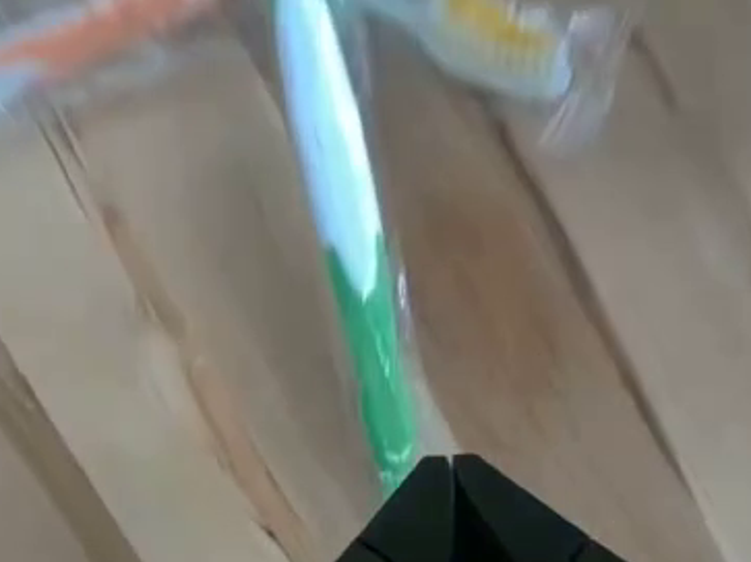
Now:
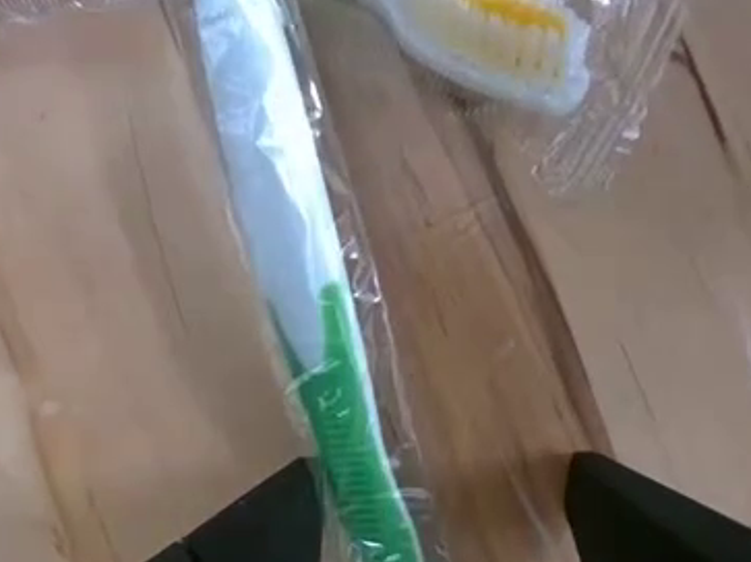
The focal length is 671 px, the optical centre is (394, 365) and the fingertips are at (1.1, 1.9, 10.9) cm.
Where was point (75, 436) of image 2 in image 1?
[223, 382]
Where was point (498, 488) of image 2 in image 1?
[539, 376]
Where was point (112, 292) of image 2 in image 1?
[236, 267]
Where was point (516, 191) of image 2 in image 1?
[527, 161]
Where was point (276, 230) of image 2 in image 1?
[336, 194]
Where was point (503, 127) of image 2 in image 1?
[515, 113]
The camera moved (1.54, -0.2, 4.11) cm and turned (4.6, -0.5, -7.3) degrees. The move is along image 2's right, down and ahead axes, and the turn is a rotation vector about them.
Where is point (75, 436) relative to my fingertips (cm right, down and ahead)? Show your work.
In image 1: (223, 382)
Lens distortion: small
With the camera's turn undone = (223, 382) rotated by (-4.6, 0.5, 7.3) degrees = (224, 414)
Shift in x = 224 - 75 = 149 px
Pixels from centre = 224 - 394 = -170 px
Depth = (focal length * move right - pixels from centre * move ahead) / shift = (671 * 1.54 - (-170) * 4.11) / 149 = (1033.34 - (-698.7)) / 149 = 1732.04 / 149 = 11.6 cm
Right of the camera = (x - centre x) * depth / focal length = (75 - 394) * 11.6 / 671 = -5.5 cm
Down from the camera = (y - centre y) * depth / focal length = (436 - 365) * 11.6 / 671 = 1.2 cm
Offset = (right, down, depth) - fingertips = (-5.5, 1.2, 11.6) - (1.1, 1.9, 10.9) = (-6.6, -0.7, 0.7) cm
Between the fingers? no
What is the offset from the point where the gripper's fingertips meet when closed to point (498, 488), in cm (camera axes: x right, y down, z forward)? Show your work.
In image 1: (539, 376)
Lens distortion: small
With the camera's turn undone = (539, 376) rotated by (-4.6, 0.5, 7.3) degrees = (540, 449)
Shift in x = 540 - 498 = 42 px
Pixels from centre = 540 - 394 = 146 px
Depth = (focal length * move right - pixels from centre * move ahead) / shift = (671 * 1.54 - 146 * 4.11) / 42 = (1033.34 - 600.06) / 42 = 433.28 / 42 = 10.3 cm
Right of the camera = (x - centre x) * depth / focal length = (498 - 394) * 10.3 / 671 = 1.6 cm
Down from the camera = (y - centre y) * depth / focal length = (488 - 365) * 10.3 / 671 = 1.9 cm
Offset = (right, down, depth) - fingertips = (1.6, 1.9, 10.3) - (1.1, 1.9, 10.9) = (0.5, 0.0, -0.6) cm
Between the fingers? yes
